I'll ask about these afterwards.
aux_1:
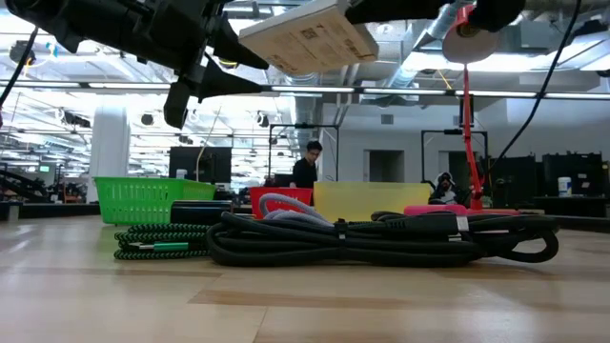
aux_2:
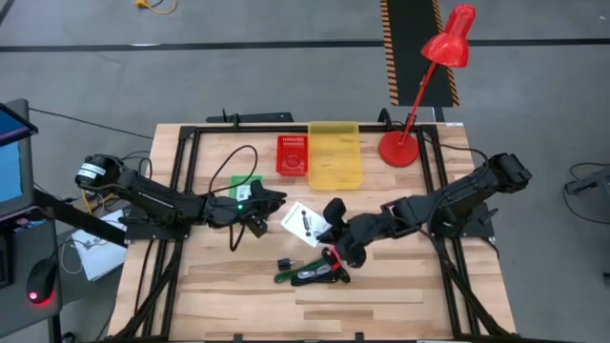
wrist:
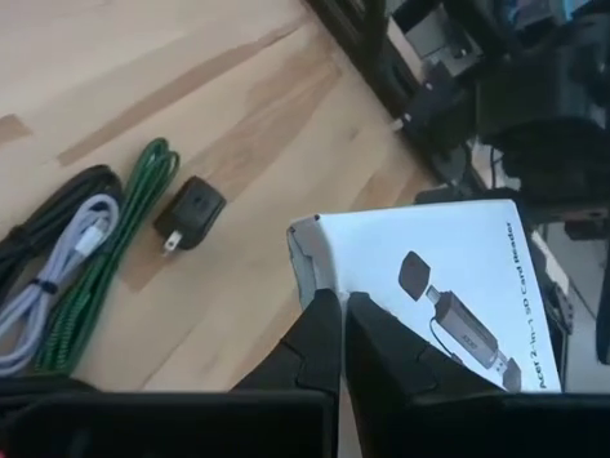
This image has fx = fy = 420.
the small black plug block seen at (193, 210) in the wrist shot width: 3.2 cm
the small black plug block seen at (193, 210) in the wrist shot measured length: 5.4 cm
